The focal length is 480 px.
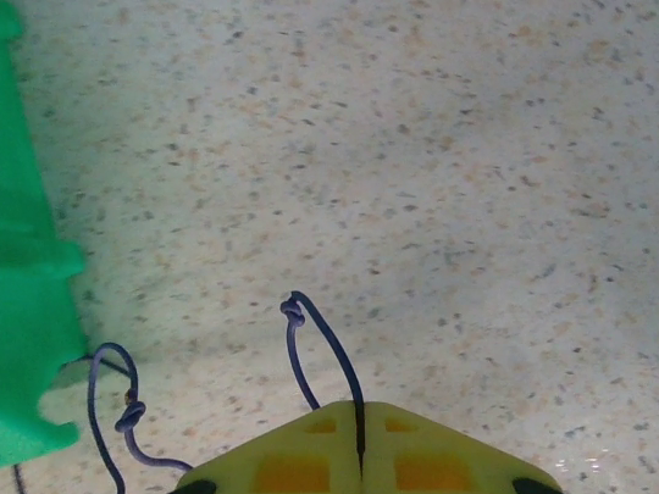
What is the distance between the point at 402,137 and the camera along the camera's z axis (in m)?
0.148

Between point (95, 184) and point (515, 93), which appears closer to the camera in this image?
point (515, 93)

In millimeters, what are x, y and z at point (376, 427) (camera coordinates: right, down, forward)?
(8, 30, 79)

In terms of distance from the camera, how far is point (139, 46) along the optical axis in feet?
0.556

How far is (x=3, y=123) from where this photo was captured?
15.9cm

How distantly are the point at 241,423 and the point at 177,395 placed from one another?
0.024 metres

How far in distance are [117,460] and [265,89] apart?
13.3 centimetres

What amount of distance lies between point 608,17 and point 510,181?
0.056 m

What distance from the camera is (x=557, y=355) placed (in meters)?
0.134

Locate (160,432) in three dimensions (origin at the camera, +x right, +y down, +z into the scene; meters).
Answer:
(-0.056, 0.061, 0.160)

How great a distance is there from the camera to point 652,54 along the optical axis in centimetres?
13.3

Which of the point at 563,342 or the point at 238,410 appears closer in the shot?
the point at 563,342

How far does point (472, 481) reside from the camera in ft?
0.208

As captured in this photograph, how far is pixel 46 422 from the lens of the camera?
131 millimetres

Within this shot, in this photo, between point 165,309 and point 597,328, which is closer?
point 597,328

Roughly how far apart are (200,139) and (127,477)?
11.6cm

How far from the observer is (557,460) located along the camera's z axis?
13.2 cm

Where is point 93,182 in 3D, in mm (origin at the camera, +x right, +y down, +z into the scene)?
(-82, -23, 171)

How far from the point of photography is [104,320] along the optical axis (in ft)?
0.547

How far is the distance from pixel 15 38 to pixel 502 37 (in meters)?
0.171

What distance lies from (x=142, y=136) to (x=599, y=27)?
0.491 feet
